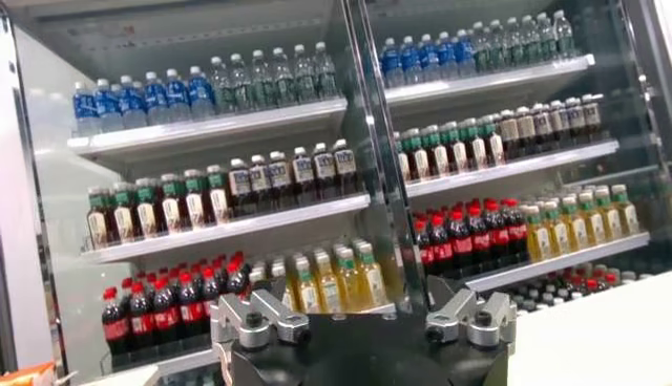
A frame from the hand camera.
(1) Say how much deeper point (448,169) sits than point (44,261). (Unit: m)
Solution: 0.336
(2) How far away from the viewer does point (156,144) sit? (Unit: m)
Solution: 1.101
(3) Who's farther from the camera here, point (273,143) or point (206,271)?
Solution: point (273,143)
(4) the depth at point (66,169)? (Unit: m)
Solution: 0.991
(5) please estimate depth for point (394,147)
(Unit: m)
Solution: 1.015
